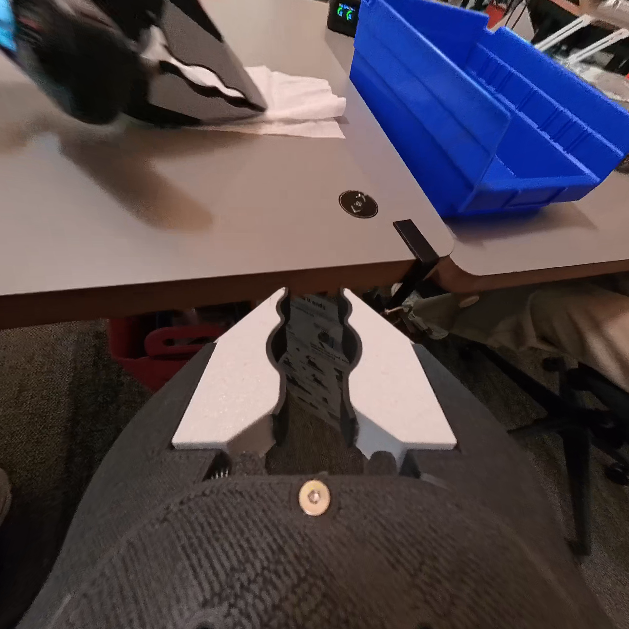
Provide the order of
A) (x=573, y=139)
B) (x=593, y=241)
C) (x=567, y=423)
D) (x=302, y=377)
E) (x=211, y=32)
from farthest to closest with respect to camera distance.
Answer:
1. (x=567, y=423)
2. (x=302, y=377)
3. (x=593, y=241)
4. (x=573, y=139)
5. (x=211, y=32)

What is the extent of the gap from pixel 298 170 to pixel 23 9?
163mm

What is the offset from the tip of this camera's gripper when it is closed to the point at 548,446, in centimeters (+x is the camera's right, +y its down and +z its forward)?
(86.3, 50.1, 81.8)

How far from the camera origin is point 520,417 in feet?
3.312

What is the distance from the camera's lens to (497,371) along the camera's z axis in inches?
43.08

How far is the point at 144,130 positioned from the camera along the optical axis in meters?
0.214

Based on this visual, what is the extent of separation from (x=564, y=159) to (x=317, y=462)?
0.832 metres

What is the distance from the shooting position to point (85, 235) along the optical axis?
0.157 metres

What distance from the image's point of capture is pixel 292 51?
35.9 cm

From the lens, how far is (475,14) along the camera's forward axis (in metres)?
0.367

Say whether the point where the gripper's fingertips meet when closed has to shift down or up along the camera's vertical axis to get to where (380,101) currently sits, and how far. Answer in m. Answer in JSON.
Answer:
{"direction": "up", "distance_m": 0.249}

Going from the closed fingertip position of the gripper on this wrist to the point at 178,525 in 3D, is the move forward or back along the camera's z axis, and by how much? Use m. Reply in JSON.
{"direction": "back", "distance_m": 0.107}

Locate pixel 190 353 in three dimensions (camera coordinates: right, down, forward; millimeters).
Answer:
(-281, 89, 598)

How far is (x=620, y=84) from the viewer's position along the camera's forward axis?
2.760 feet

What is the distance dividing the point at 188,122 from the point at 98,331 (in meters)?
0.850

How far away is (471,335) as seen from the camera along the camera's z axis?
0.729 meters

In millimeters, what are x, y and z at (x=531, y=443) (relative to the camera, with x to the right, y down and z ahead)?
(795, 471, 965)

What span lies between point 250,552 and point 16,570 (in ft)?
3.121

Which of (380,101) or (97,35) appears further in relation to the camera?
(380,101)

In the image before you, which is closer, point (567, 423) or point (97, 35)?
point (97, 35)

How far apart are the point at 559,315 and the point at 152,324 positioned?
0.909m

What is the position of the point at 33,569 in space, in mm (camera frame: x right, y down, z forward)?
(-601, 545, 564)

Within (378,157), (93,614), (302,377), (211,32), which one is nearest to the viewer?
(93,614)

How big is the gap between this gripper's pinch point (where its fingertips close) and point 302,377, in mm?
414

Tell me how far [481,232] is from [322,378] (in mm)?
329

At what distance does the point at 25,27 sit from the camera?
0.343 ft

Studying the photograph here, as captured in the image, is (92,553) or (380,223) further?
(380,223)
